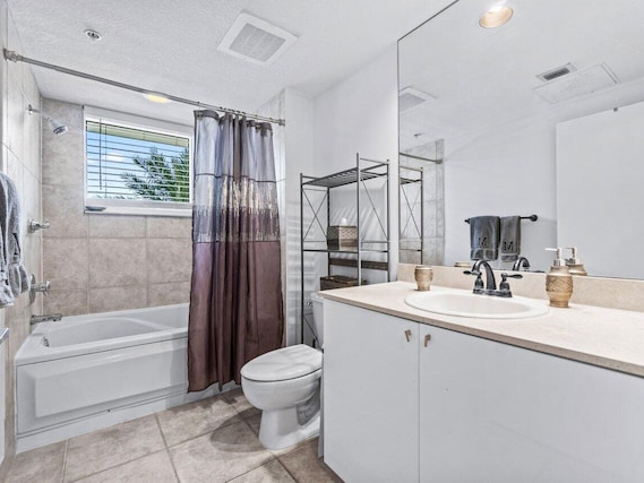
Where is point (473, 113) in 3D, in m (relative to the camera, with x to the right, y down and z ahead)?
(0.72, -0.60, 1.51)

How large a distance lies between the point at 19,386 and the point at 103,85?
1907 millimetres

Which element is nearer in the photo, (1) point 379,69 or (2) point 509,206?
(2) point 509,206

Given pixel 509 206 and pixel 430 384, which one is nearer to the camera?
pixel 430 384

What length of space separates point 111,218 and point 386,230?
2192mm

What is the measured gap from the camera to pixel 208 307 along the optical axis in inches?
81.8

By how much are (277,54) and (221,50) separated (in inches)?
12.7

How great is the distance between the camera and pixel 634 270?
1.05 metres

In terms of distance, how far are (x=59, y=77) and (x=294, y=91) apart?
1.54 m

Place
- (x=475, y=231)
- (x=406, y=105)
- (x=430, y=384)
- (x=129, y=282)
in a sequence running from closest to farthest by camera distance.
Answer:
(x=430, y=384) → (x=475, y=231) → (x=406, y=105) → (x=129, y=282)

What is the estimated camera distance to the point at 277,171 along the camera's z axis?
8.16 feet

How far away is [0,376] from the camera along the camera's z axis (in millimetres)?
1416

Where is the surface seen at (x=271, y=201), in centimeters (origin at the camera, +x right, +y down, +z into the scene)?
(-34, -27, 221)

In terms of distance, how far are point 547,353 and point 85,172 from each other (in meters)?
3.13

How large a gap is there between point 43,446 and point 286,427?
4.11ft

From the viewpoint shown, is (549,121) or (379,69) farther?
(379,69)

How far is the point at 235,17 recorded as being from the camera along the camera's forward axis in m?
1.63

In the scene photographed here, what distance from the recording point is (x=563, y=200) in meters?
1.19

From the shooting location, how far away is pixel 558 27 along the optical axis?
1228mm

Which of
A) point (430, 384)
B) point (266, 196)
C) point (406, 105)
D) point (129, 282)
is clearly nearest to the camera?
point (430, 384)

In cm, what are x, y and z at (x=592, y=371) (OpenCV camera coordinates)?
(58, 28, 67)

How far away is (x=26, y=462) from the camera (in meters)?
1.60

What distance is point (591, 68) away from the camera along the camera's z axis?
44.8 inches
